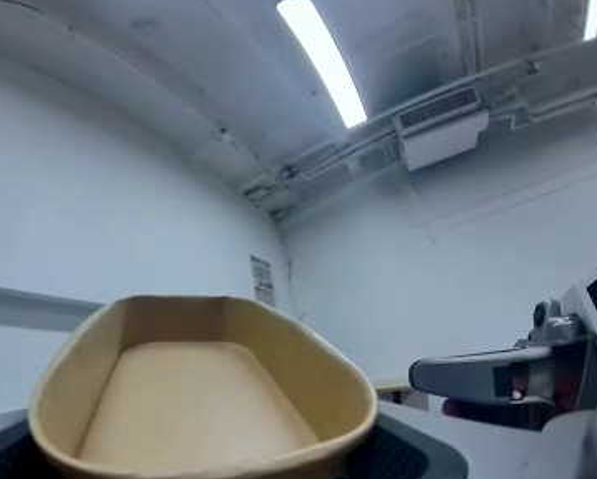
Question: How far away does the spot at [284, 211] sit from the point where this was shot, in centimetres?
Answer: 357.3cm

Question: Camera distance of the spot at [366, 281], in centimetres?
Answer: 300.7cm

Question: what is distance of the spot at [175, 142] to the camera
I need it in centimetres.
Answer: 209.8cm

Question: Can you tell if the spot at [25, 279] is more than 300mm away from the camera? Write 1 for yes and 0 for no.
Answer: 1

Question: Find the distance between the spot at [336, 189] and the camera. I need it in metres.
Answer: 3.467m

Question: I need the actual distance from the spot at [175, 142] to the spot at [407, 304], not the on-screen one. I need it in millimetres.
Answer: 2846mm

